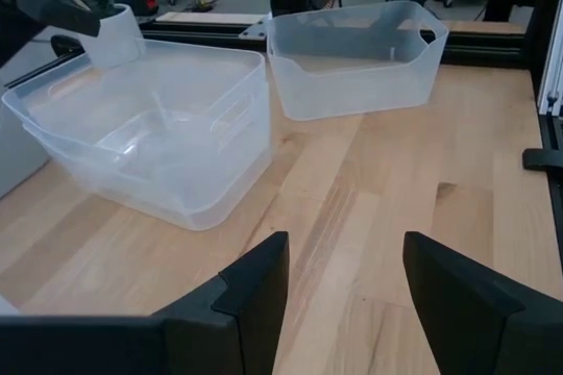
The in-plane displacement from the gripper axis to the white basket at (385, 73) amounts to 6.8cm to the right and 5.0cm up.
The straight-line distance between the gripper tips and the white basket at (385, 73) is 30.5cm.
